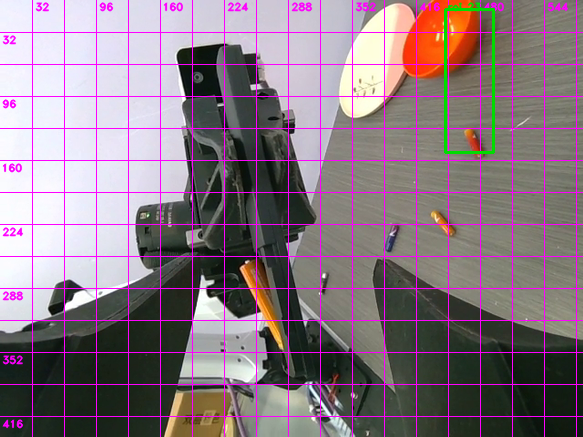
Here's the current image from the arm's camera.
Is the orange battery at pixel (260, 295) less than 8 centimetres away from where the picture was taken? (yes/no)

No

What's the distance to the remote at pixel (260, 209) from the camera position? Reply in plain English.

Measured from the camera, the remote at pixel (260, 209) is 14.8 centimetres away.

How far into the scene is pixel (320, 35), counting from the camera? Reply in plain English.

Relative to the camera, pixel (320, 35) sits at a depth of 77.1 centimetres.

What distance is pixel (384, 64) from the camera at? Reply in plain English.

In camera coordinates, pixel (384, 64) has a depth of 63.8 centimetres.

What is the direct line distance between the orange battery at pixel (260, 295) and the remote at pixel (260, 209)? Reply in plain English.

The distance of the orange battery at pixel (260, 295) from the remote at pixel (260, 209) is about 4.1 centimetres.

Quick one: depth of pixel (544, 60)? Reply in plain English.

Seen from the camera, pixel (544, 60) lies at a depth of 38.7 centimetres.

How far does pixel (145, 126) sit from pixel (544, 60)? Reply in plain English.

Pixel (544, 60) and pixel (145, 126) are 63.4 centimetres apart.

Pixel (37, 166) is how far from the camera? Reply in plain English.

Seen from the camera, pixel (37, 166) lies at a depth of 63.3 centimetres.

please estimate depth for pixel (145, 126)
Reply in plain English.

Seen from the camera, pixel (145, 126) lies at a depth of 68.4 centimetres.

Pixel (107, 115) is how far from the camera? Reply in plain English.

The range from the camera to pixel (107, 115) is 65.5 centimetres.

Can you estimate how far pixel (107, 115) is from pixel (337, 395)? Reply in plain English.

A string stretched from pixel (337, 395) to pixel (107, 115) would measure 63.9 centimetres.

